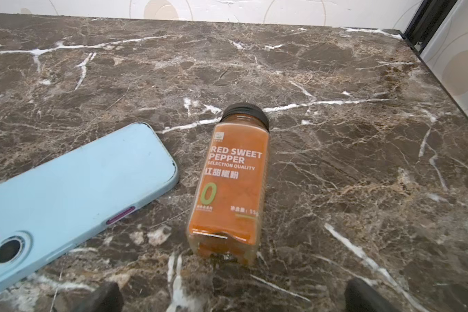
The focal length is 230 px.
Q1. Lateral offset direction of the light-blue phone @ (25,220) relative to the TCP: left or right? Use a full sentence.
A1. Relative to the gripper, the light-blue phone @ (25,220) is on the left.

Q2. lateral delta fingertips to the small orange bottle @ (223,230)
Use meters. Use a full sentence.
A2. The side-to-side move that centers the gripper on the small orange bottle @ (223,230) is 0.004 metres left.

Q3. The small orange bottle @ (223,230) — how far ahead of the fingertips along the approach axis? Use meters. Use a full sentence.
A3. Measured along the approach axis, the fingertips are short of the small orange bottle @ (223,230) by 0.035 metres.

Q4. Compute the distance along the gripper's forward axis from the finger tips to the light-blue phone @ (25,220). Use meters. Use a full sentence.
A4. The gripper's remaining advance to be level with the light-blue phone @ (25,220) is 0.064 metres.

